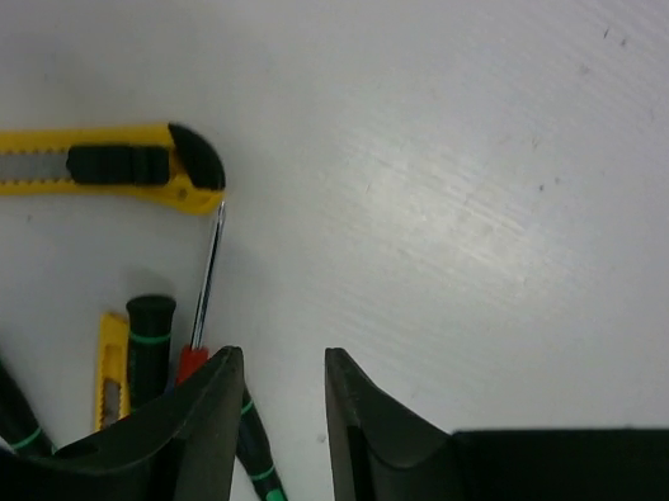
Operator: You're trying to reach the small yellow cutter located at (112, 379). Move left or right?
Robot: left
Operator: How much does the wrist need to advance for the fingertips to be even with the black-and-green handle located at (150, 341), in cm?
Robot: 2.7 cm
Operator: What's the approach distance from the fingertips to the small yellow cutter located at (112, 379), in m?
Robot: 0.024 m
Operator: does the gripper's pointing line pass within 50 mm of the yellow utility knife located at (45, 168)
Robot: no
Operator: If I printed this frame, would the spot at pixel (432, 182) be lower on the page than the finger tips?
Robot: no
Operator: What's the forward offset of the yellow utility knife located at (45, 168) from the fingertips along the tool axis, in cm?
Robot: 6.8 cm
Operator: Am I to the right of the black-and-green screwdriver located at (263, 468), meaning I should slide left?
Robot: yes
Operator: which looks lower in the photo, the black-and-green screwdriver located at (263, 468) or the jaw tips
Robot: the black-and-green screwdriver located at (263, 468)
